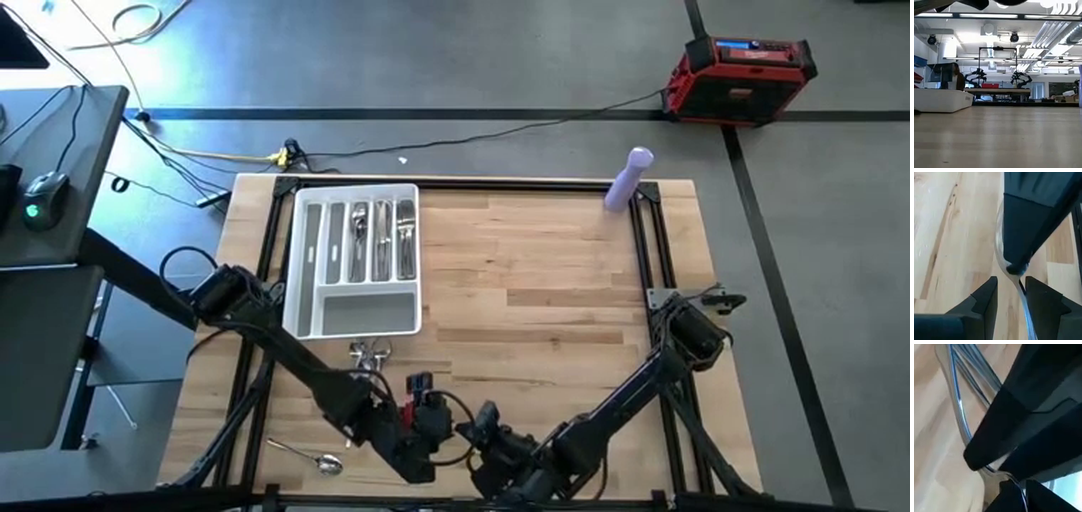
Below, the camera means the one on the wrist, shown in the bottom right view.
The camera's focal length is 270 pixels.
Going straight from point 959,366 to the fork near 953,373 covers 17 mm.
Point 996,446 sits 111 mm from the camera.
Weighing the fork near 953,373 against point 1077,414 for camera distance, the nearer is point 1077,414.
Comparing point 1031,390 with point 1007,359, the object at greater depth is point 1007,359.
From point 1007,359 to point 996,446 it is 318 mm.
